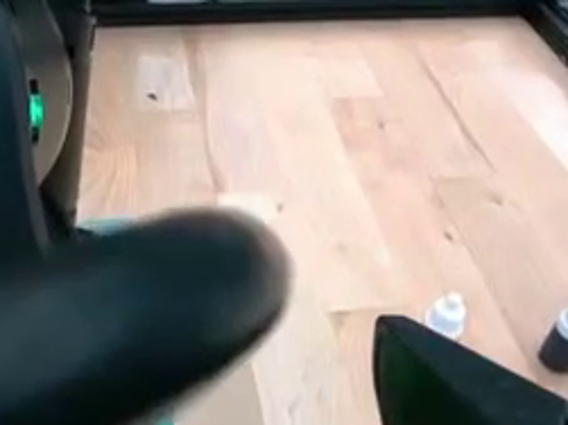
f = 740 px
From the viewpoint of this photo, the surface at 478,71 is 0.593m away.
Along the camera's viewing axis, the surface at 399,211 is 0.461m out.
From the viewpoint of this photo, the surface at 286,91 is 0.544m away.
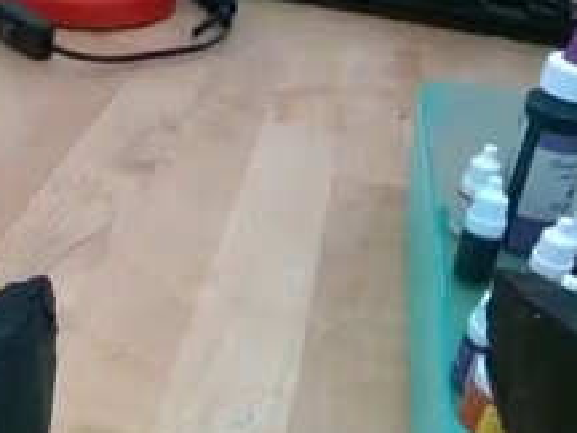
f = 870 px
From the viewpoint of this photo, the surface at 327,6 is 0.712m away.
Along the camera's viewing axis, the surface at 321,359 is 0.348m out.
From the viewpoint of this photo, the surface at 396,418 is 0.328m away.
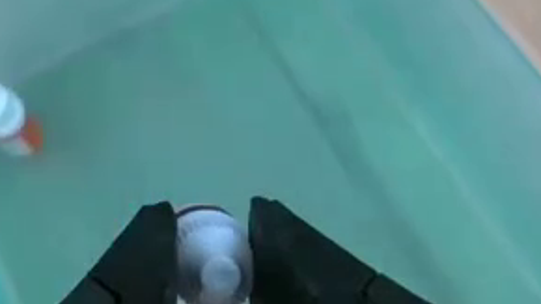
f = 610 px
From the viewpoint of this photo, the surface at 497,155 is 0.244m away.
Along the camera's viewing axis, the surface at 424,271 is 0.230m out.
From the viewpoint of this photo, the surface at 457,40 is 0.257m away.
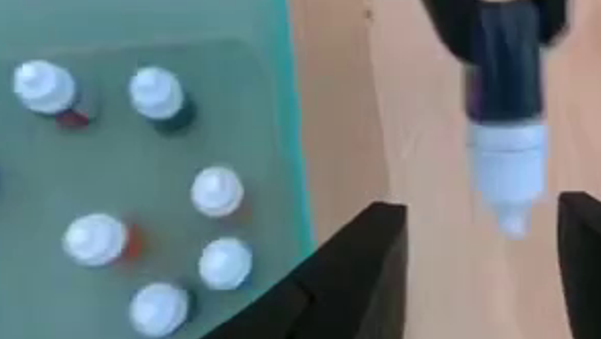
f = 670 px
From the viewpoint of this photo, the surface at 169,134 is 0.290m away.
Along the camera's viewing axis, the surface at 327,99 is 0.292m out.
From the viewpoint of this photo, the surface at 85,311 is 0.278m away.
